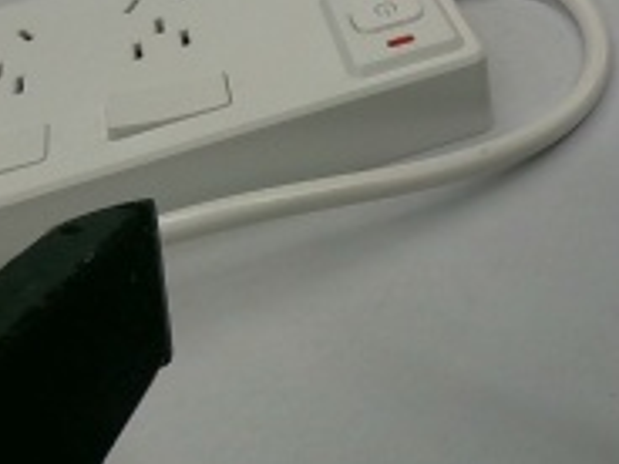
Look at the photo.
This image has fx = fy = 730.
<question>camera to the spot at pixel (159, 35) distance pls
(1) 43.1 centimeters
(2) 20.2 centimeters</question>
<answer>2</answer>
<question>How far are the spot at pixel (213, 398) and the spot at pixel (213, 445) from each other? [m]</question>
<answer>0.010 meters</answer>
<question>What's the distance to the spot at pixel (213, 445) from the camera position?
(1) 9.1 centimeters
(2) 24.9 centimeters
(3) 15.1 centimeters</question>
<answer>3</answer>
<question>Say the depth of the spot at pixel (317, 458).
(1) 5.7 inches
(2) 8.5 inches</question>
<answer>1</answer>
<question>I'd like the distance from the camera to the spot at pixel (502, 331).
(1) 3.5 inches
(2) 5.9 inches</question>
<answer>2</answer>
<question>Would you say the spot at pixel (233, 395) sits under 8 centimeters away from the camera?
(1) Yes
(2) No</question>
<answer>2</answer>
